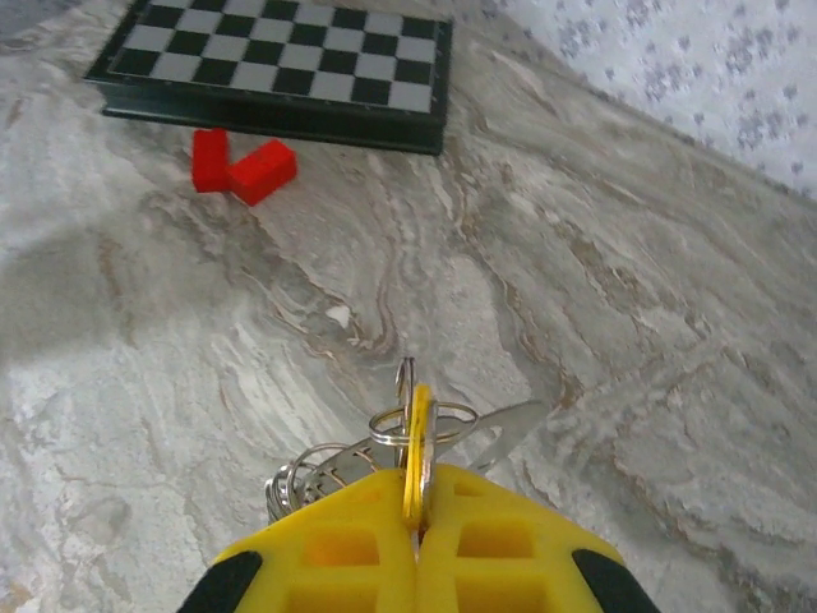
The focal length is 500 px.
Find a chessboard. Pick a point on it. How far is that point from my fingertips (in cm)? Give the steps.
Where the fingertips would meet: at (415, 495), depth ≈ 9.3 cm
Chessboard: at (285, 69), depth ≈ 51.0 cm
Ahead = object depth − fingertip depth = 51.0 − 9.3 = 41.7 cm
Right of the fingertips ≈ -13.0 cm
Down from the fingertips ≈ -28.0 cm
Total distance = √(ahead² + right² + down²) = √(41.7² + (-13.0)² + (-28.0)²) = 51.9 cm
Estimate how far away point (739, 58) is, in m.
0.507
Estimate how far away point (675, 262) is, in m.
0.481
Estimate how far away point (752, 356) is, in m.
0.435
